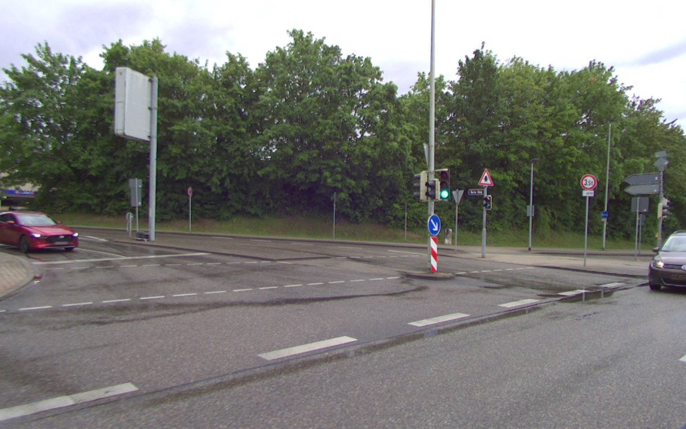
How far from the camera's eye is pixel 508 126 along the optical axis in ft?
137

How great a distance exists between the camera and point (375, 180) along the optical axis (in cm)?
3684

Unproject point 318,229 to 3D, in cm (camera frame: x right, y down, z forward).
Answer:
(-193, 117, 3474)

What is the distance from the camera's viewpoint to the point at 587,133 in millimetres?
37728

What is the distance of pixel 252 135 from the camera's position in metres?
34.2

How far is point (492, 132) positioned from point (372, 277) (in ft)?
95.8

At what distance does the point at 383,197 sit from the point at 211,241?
55.8ft

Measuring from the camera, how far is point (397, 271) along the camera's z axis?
45.9 ft

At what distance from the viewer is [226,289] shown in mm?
9930

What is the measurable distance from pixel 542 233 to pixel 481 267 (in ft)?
93.4

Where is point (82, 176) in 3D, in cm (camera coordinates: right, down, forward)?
(-2224, -312, 3676)

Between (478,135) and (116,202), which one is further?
(478,135)

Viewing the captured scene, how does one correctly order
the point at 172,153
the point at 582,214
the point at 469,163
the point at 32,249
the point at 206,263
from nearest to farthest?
1. the point at 206,263
2. the point at 32,249
3. the point at 172,153
4. the point at 469,163
5. the point at 582,214

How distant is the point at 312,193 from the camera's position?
3775 cm

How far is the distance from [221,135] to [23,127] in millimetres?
19039

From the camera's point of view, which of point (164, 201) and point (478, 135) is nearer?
point (164, 201)

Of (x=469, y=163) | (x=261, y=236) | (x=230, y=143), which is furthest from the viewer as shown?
(x=469, y=163)

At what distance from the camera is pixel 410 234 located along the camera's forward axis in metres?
36.2

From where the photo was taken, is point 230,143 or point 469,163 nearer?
point 230,143

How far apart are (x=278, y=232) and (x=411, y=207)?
11082 mm

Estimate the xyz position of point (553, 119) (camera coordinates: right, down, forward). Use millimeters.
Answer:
(17109, -7430, 37871)

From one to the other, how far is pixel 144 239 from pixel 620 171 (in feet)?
126

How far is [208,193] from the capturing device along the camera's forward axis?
113ft
